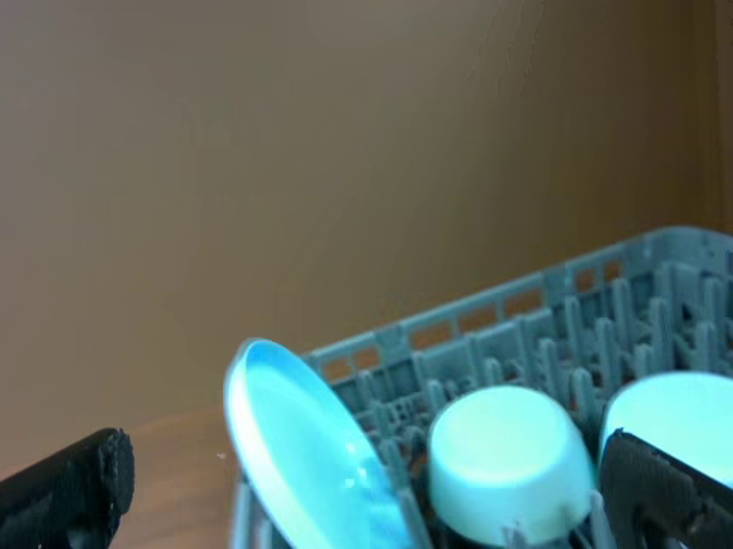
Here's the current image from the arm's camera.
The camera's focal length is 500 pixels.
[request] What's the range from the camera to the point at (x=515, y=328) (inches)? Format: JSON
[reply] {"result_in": 18.7}
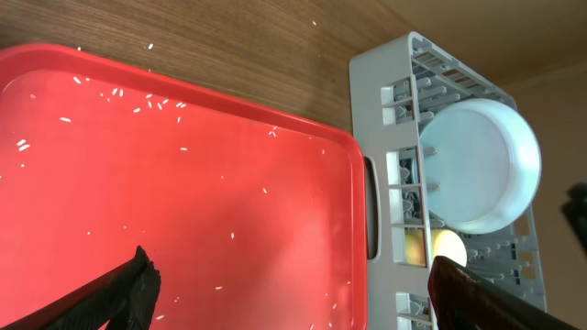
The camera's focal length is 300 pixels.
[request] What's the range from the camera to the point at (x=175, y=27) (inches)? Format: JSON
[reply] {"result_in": 11.9}
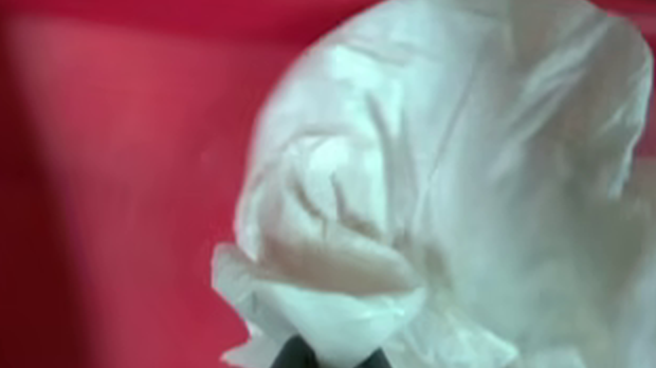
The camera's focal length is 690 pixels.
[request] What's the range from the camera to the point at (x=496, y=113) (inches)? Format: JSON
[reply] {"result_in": 4.2}
